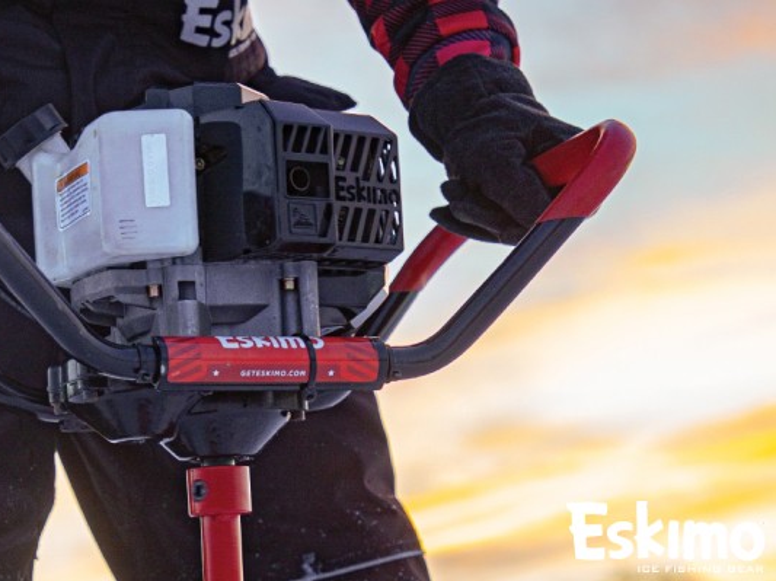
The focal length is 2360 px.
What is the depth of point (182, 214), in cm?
157.6
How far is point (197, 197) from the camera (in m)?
1.593
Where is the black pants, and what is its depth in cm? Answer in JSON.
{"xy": [2, 494], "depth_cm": 190.2}
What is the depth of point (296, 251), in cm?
157.4
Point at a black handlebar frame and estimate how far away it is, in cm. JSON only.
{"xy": [207, 353], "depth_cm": 154.7}
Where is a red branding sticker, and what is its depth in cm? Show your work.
Pixel: (270, 360)
Edge pixels: (168, 360), (379, 360)
Size in the image = 379 - 168 = 211 px
Real size: about 14.0 cm
Distance from the camera = focal length * real size / size in the image = 2360 * 14.0 / 211 = 156.6 cm
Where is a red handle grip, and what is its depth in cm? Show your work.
Pixel: (555, 169)
Edge pixels: (389, 289), (634, 137)
Size in the image = sqrt((634 - 389)^2 + (289 - 137)^2) = 288 px
Real size: about 20.5 cm
Distance from the camera = focal length * real size / size in the image = 2360 * 20.5 / 288 = 168.0 cm
